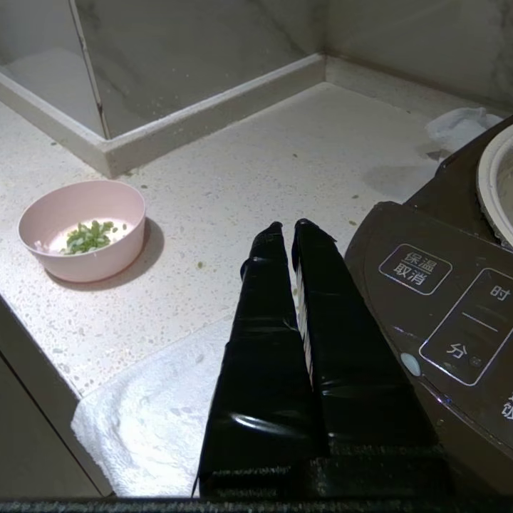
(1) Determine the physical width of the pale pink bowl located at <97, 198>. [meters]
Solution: about 0.123 m
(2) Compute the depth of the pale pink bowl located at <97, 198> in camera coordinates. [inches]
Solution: about 19.3 in
